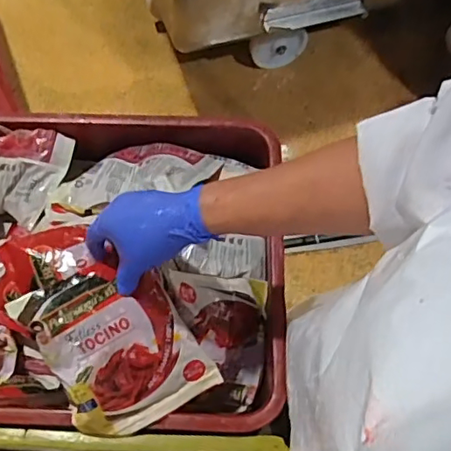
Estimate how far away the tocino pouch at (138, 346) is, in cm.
53.8
